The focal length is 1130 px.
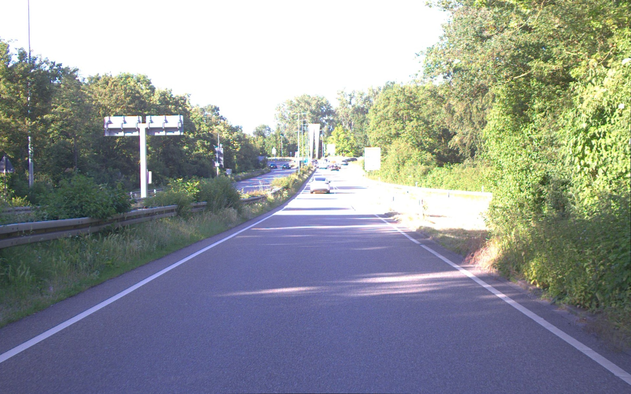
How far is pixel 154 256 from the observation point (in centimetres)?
2155

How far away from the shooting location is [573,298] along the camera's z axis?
13983mm

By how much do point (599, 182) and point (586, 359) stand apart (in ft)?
44.8

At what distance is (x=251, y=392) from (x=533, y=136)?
2914 cm

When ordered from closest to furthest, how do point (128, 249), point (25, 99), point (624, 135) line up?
point (128, 249) → point (624, 135) → point (25, 99)

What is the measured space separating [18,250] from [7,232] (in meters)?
1.19

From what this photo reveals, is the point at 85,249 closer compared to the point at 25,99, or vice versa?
the point at 85,249

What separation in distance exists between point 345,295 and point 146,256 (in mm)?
6597

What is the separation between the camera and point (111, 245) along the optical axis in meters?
19.7

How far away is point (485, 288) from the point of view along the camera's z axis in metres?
17.0

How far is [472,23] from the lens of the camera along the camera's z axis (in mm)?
29614

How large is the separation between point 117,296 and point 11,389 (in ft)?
22.2

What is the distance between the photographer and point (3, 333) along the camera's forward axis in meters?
11.4

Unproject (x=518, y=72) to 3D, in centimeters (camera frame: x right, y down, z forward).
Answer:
(611, -357, 3354)

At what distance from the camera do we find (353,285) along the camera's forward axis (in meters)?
17.1

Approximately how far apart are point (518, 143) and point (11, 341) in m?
28.5

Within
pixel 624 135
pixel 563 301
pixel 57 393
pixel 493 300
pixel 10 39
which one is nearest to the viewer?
pixel 57 393

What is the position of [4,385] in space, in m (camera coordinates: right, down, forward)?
(-2.32, 1.43, 8.44)

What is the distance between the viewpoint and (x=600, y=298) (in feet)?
41.6

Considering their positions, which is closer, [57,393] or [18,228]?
[57,393]

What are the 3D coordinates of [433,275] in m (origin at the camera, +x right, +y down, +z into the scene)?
(2.04, 1.39, 19.13)

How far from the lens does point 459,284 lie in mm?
17521

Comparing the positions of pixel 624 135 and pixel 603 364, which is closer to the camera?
pixel 603 364
